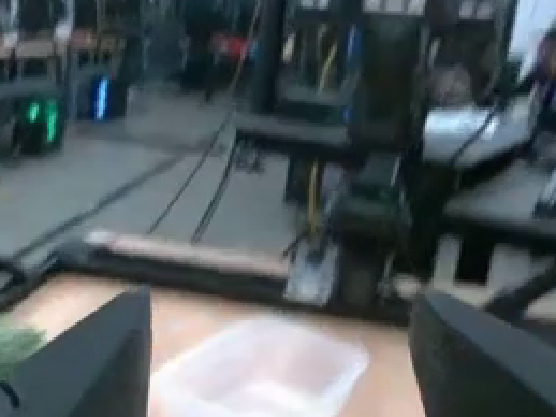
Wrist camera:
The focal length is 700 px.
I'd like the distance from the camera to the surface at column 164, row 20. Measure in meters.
4.96 meters

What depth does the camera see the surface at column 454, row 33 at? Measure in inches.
25 inches

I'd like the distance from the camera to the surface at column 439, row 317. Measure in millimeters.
97 millimeters

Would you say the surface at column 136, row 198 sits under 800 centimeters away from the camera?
yes

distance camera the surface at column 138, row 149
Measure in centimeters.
488 centimeters

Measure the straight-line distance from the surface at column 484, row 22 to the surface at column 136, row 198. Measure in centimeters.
338 centimeters

